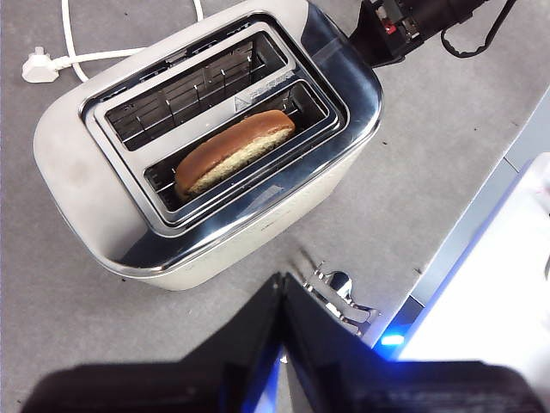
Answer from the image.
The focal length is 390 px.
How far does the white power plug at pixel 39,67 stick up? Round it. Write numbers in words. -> Three centimetres.
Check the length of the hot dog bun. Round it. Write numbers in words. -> Nine centimetres.
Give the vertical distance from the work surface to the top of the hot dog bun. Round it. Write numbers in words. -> Twenty centimetres.
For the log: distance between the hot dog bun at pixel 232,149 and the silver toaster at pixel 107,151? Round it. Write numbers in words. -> Nine centimetres.
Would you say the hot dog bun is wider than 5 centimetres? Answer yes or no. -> No.
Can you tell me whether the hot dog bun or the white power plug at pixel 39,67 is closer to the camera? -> The hot dog bun.
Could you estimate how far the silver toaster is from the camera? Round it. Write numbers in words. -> Twenty-seven centimetres.
